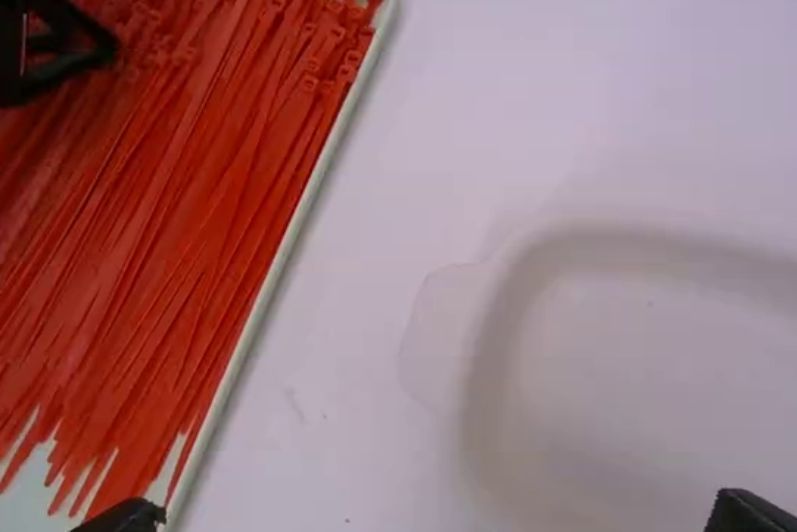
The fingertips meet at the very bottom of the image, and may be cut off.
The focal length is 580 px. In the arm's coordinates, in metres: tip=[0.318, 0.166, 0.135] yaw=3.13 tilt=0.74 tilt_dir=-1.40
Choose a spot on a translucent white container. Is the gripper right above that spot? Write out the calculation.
Translucent white container: pixel (651, 382)
Going straight down, the gripper lands at: (502, 494)
Gap right in the image ≈ 0.067 m
Gap up in the image ≈ 0.047 m
Image right, in the arm's axes = (cos(yaw), sin(yaw)) = (cos(3.13), sin(3.13)) = (-1.000, 0.012)
Image up, in the arm's axes = (-sin(yaw), cos(yaw)) = (-0.012, -1.000)
Move = gap right · image right + gap up · image up = 0.067 · (-1.000, 0.012) + 0.047 · (-0.012, -1.000) = (-0.068, -0.046) m
Target = tip + move = (0.318, 0.166) + (-0.068, -0.046) = (0.250, 0.120) m
Length of the move = √((-0.068)² + (-0.046)²) = 0.082 m
Lined up (within 0.02 m)? 0.082 ≥ 0.02, so no
